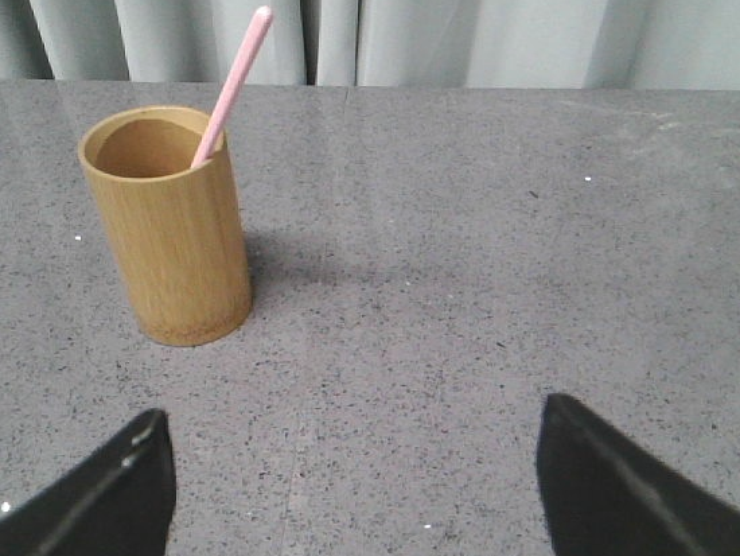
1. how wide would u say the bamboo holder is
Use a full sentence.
The width across the bamboo holder works out to 76 mm.
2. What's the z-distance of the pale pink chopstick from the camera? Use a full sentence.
The depth of the pale pink chopstick is 287 mm.
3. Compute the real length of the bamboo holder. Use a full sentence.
Along its longest axis, the bamboo holder measures 147 mm.
